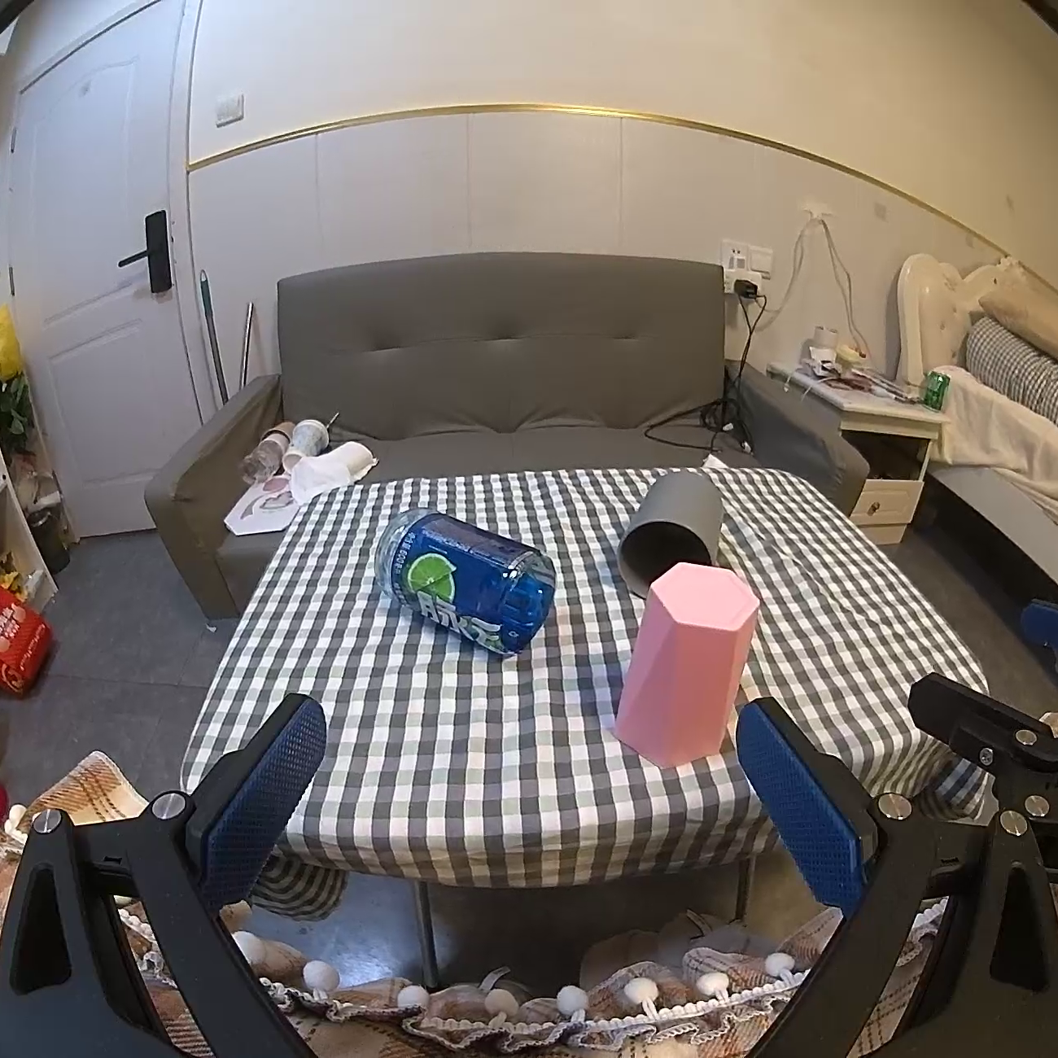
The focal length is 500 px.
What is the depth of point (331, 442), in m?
1.16
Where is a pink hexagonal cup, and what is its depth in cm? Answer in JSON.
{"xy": [700, 618], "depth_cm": 21.0}
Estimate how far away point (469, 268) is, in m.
1.07
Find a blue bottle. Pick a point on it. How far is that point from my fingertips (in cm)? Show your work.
Where the fingertips would meet: pixel (529, 686), depth ≈ 13.1 cm
Blue bottle: pixel (483, 585), depth ≈ 29.6 cm
Ahead = object depth - fingertip depth = 29.6 - 13.1 = 16.5 cm
Right of the fingertips ≈ -2.8 cm
Down from the fingertips ≈ -1.8 cm
Straight-line distance = sqrt(ahead^2 + right^2 + down^2) = sqrt(16.5^2 + (-2.8)^2 + (-1.8)^2) = 16.8 cm
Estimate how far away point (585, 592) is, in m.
0.38
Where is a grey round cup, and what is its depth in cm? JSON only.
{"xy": [677, 519], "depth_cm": 33.0}
